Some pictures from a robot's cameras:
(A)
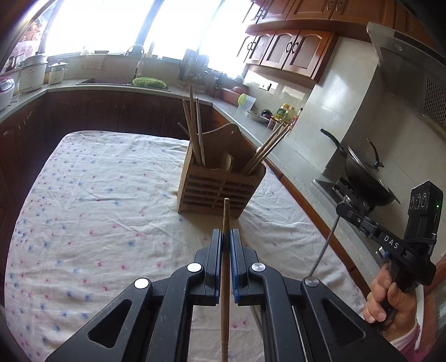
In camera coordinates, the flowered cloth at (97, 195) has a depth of 30cm.
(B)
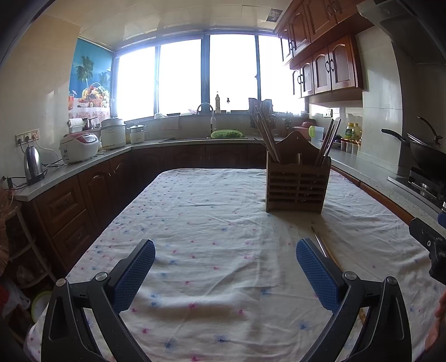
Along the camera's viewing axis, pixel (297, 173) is 37cm out.
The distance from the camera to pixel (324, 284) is 8cm.
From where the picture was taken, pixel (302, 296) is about 19cm away.
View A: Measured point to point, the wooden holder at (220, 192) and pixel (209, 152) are 9cm apart.
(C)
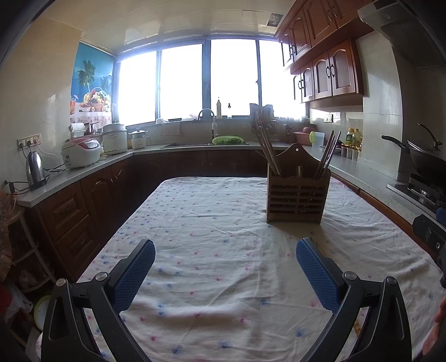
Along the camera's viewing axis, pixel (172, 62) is 168cm out.
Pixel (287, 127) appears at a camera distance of 183cm.
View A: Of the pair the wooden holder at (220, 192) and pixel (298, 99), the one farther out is pixel (298, 99).
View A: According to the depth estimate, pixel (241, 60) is 147cm from the camera.
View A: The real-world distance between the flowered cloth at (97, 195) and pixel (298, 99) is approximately 152cm.
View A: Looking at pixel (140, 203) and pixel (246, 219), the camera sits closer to pixel (140, 203).
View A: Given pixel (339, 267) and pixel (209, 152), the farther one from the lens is pixel (339, 267).
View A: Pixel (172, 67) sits 138cm from the camera.
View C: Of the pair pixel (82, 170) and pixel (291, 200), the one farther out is pixel (82, 170).
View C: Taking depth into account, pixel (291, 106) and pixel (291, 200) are 191cm apart.
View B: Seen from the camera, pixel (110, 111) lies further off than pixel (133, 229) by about 146cm.
